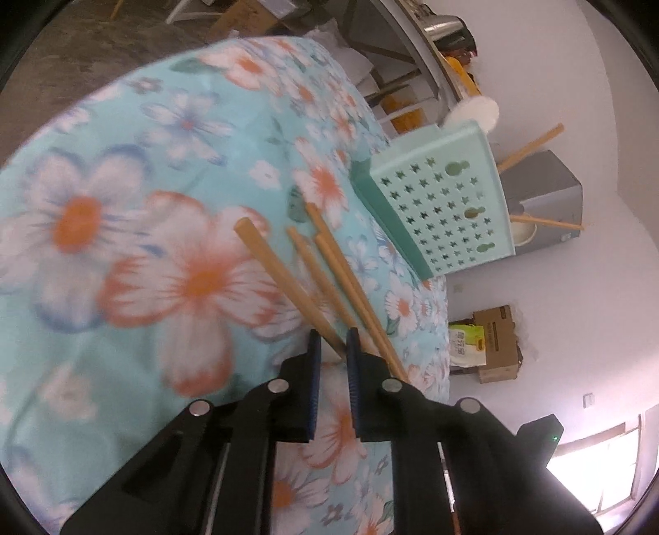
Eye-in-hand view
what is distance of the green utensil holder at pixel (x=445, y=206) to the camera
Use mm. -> About 238 millimetres.
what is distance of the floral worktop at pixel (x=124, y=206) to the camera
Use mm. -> About 63 millimetres.
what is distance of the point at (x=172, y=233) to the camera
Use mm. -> About 77 millimetres.
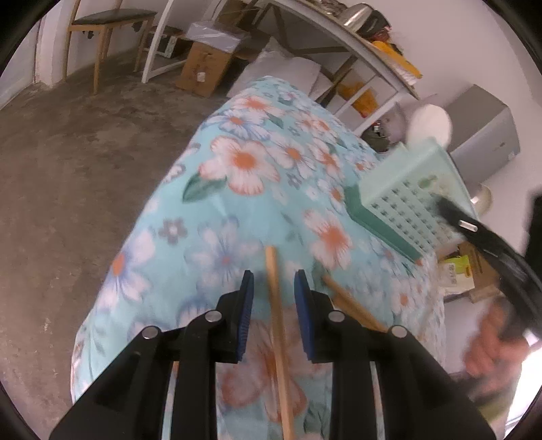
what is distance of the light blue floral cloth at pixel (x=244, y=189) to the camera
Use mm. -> About 148 millimetres.
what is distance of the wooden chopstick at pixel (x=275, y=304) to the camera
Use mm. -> About 119 millimetres.
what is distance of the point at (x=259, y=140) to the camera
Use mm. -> About 189 millimetres.
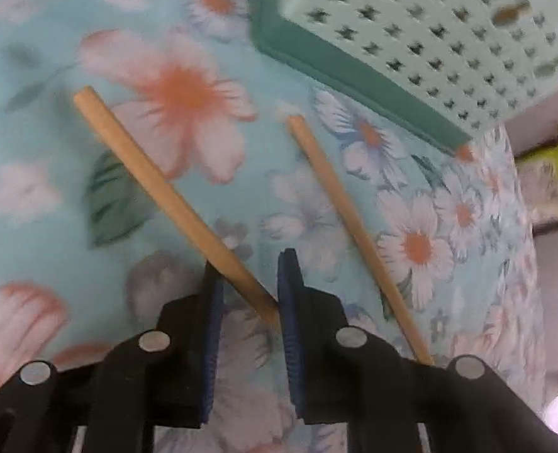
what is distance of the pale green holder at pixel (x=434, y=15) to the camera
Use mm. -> About 158 millimetres.
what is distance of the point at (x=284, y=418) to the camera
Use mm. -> About 118 millimetres.
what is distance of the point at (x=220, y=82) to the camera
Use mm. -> About 143 millimetres.
